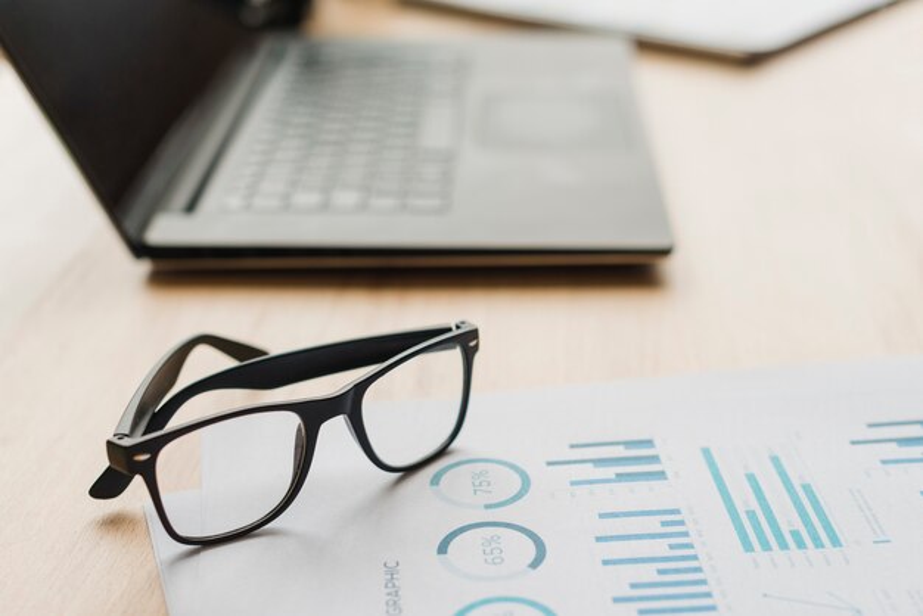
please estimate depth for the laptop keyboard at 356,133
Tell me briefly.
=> I'd say 779 mm.
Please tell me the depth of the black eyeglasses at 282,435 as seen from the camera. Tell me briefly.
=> It's roughly 596 mm from the lens.
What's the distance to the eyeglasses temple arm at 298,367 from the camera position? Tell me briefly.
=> Around 601 mm.
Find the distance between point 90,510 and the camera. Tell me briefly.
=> The camera is 577 mm from point 90,510.
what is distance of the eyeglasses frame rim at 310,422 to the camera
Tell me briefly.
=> It's 566 mm away.
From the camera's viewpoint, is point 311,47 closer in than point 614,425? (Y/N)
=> N
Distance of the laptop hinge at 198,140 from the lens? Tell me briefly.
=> About 777 mm from the camera.
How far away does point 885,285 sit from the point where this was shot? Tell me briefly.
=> About 678 mm from the camera.
